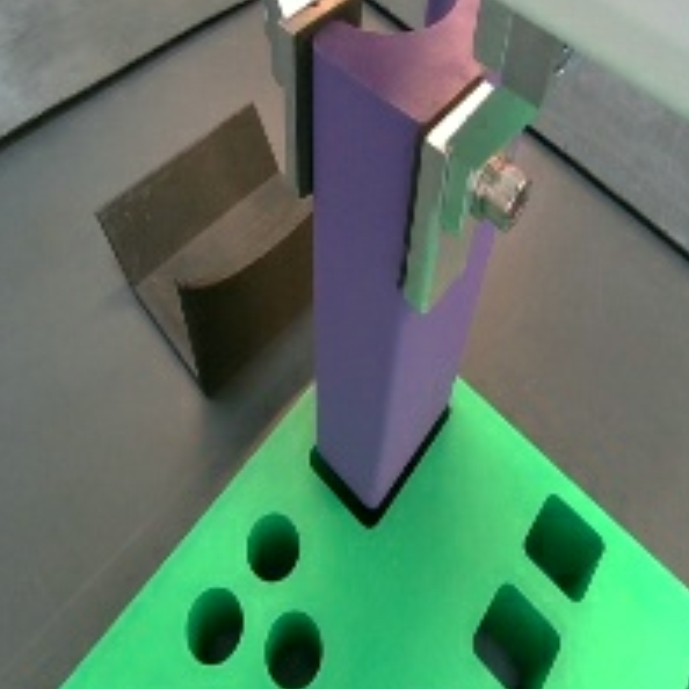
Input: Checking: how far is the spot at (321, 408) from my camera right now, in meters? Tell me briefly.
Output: The z-distance from the camera to the spot at (321, 408) is 0.221 meters.
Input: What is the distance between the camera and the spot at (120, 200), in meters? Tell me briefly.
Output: In camera coordinates, the spot at (120, 200) has a depth of 0.326 meters.
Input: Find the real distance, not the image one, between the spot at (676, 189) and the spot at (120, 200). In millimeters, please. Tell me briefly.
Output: Taking depth into account, the spot at (676, 189) and the spot at (120, 200) are 368 millimeters apart.
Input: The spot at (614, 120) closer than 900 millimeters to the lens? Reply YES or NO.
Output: YES
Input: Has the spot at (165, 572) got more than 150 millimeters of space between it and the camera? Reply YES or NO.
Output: YES
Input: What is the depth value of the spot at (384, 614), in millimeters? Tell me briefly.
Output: The distance from the camera to the spot at (384, 614) is 216 millimeters.
